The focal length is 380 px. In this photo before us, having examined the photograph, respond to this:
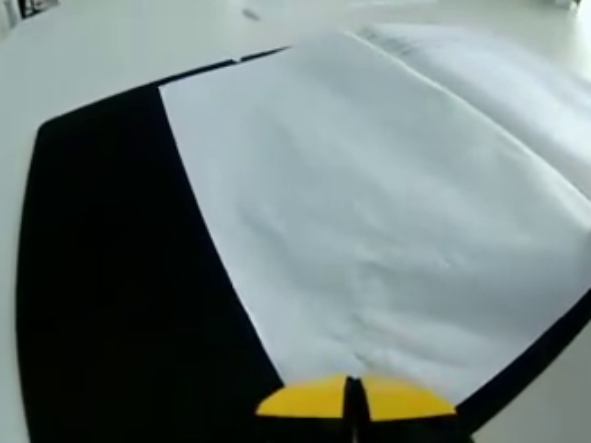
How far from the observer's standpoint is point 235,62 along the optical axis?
31.4 cm

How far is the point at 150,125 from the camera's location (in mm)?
248

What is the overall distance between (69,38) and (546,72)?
24.32 inches

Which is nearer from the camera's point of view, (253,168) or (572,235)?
(572,235)

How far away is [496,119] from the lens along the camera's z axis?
22.0 centimetres

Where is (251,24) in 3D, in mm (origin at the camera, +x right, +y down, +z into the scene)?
(-57, -222, 391)

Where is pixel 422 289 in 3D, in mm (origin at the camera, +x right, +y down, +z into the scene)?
(51, 28, 146)

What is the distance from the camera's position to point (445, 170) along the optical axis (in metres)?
0.192

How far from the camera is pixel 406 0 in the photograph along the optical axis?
47.4cm

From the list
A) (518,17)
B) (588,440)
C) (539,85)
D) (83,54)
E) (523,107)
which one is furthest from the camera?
(518,17)

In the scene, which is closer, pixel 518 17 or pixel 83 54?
pixel 83 54

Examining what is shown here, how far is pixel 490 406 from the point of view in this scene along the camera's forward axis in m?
0.112

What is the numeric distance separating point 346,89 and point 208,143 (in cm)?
10.6

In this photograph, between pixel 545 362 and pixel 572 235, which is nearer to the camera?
pixel 545 362

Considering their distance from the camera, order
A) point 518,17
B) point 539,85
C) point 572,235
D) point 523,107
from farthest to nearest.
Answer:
point 518,17, point 539,85, point 523,107, point 572,235

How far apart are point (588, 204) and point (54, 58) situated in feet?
1.849

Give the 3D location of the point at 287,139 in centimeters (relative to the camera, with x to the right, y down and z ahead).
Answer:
(-0.5, -4.8, 22.1)

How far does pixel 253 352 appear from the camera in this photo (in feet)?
0.445

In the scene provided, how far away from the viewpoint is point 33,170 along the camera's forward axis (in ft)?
0.732

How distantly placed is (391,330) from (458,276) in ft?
0.128

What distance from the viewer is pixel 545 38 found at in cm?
39.6

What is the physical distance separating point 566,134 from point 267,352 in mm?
236

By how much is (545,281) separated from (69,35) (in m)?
0.645
